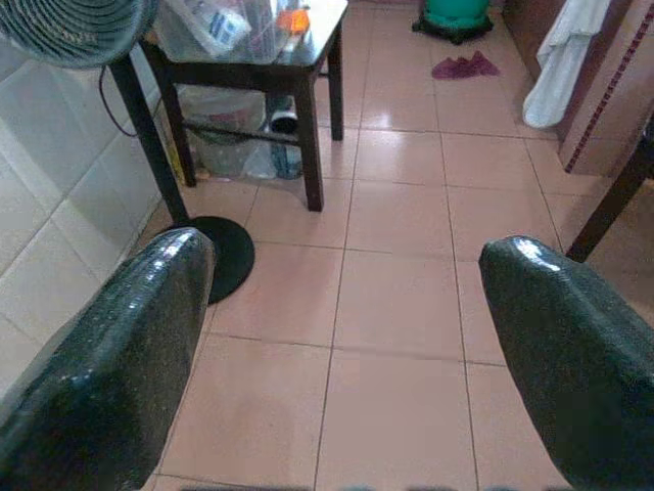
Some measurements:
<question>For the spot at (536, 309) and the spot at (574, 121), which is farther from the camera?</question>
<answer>Probably the spot at (574, 121).</answer>
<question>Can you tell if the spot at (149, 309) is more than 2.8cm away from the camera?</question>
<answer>Yes</answer>
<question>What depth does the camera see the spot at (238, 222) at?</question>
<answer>Looks like 109.5cm.</answer>
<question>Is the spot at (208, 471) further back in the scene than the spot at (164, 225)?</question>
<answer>No</answer>
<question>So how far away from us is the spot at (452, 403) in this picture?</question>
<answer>That's 79.1cm.</answer>
